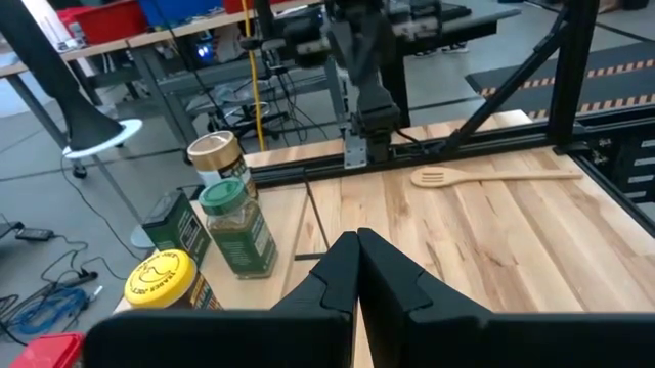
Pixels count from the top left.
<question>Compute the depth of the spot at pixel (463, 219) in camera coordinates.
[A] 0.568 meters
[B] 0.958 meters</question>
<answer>[A] 0.568 meters</answer>
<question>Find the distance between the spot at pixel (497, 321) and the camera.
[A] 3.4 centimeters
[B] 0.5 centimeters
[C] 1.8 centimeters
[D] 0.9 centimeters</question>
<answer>[A] 3.4 centimeters</answer>
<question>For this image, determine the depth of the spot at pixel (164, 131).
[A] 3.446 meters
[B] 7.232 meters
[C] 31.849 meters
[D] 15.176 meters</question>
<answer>[A] 3.446 meters</answer>
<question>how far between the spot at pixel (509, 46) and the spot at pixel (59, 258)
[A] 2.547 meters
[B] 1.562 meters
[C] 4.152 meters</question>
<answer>[C] 4.152 meters</answer>
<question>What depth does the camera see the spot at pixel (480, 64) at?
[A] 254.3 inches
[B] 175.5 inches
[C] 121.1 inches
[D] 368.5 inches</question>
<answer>[C] 121.1 inches</answer>
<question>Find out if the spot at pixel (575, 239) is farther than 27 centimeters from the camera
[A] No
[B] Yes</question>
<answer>[B] Yes</answer>
